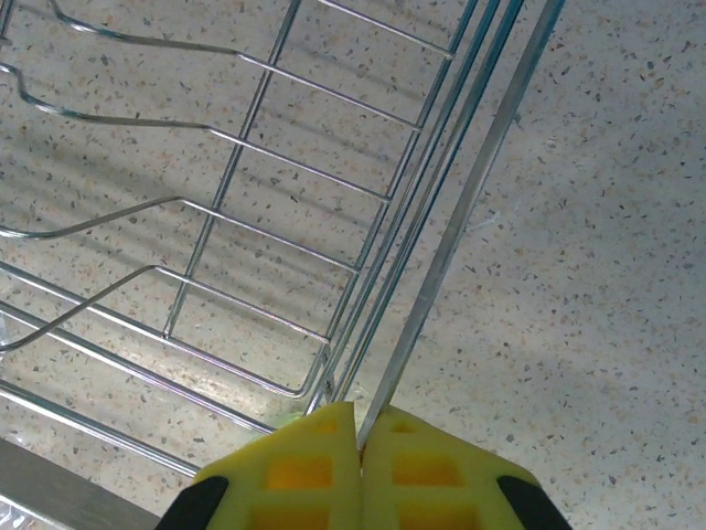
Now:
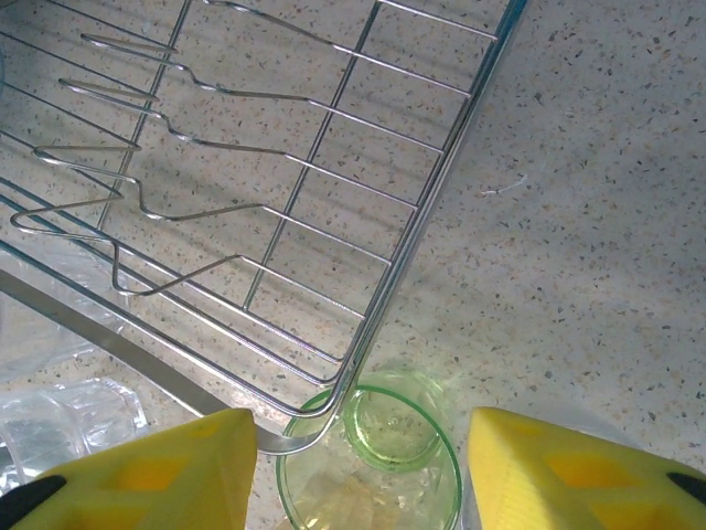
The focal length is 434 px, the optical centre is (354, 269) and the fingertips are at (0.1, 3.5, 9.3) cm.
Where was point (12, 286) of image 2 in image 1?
out of view
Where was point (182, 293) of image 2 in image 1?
[73, 322]
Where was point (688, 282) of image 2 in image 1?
[660, 341]
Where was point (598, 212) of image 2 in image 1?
[574, 260]
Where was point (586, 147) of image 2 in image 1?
[566, 184]
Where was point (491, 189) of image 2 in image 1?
[458, 226]
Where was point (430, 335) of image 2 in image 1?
[381, 393]
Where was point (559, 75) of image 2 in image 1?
[543, 94]
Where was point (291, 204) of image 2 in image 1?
[221, 199]
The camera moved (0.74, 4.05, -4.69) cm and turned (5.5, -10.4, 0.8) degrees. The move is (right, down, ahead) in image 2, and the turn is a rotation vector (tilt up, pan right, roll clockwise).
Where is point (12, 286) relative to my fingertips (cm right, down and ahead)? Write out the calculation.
Match in image 1: out of view, so can't triangulate
Depth by eye ≈ 15.9 cm
Right of the camera ≈ -12.7 cm
Down from the camera ≈ 0.6 cm
From the fingertips = (right, down, depth) − fingertips = (-12.7, 0.6, 15.9) − (0.1, 3.5, 9.3) = (-12.8, -2.9, 6.6) cm
Would the fingertips close on that exact spot? no
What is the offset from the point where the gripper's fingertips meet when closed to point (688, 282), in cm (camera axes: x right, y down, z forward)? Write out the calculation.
Match in image 1: (660, 341)
Lens distortion: small
With the camera's turn undone = (660, 341) rotated by (-5.5, 10.4, -0.8) degrees = (808, 395)
Shift in x = 808 − 688 = 120 px
Pixels from centre = 808 − 354 = 454 px
Depth = (focal length × move right − pixels from centre × move ahead) / shift = (434 × 0.74 − 454 × (-4.69)) / 120 = (321.16 − (-2129.26)) / 120 = 2450.42 / 120 = 20.4 cm
Right of the camera ≈ 16.0 cm
Down from the camera ≈ 0.6 cm
From the fingertips = (right, down, depth) − fingertips = (16.0, 0.6, 20.4) − (0.1, 3.5, 9.3) = (15.9, -2.9, 11.1) cm
Would the fingertips close on that exact spot? no
